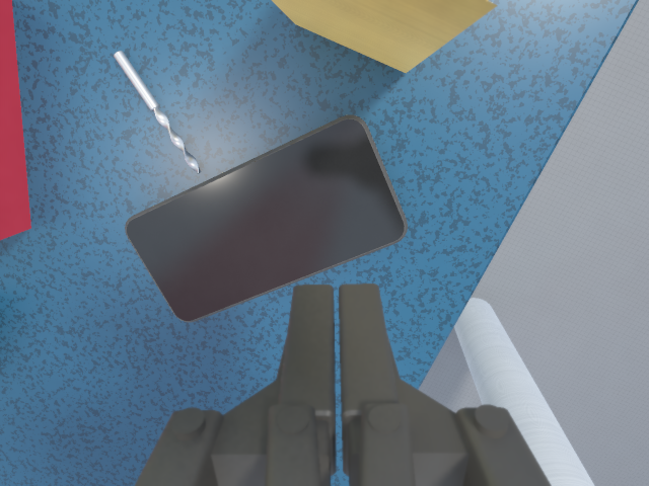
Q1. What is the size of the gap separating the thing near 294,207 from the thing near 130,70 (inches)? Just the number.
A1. 0.2

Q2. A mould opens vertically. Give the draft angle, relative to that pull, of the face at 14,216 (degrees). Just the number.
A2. 0

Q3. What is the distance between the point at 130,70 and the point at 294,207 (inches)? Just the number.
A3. 4.5

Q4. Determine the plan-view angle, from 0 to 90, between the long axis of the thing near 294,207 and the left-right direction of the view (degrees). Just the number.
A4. 25

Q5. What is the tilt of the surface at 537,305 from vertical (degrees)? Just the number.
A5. 90

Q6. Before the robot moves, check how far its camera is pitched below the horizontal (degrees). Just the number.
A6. 70

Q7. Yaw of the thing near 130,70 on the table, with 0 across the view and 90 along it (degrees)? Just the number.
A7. 58

